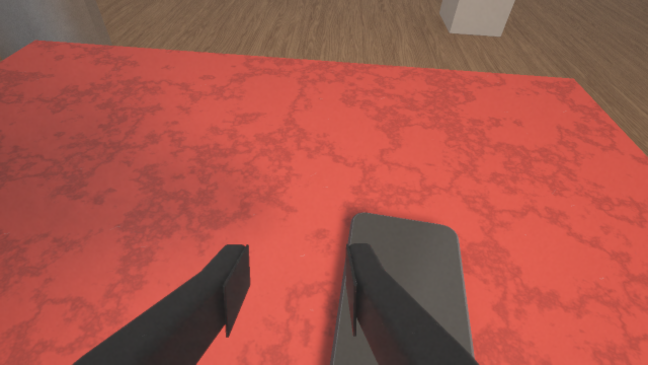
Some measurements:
The phone at (416, 270) appears at a camera distance of 217mm.
The depth of the spot at (80, 83) is 369mm.
Between the spot at (610, 297) and the spot at (514, 180), the object deeper in the scene is the spot at (514, 180).
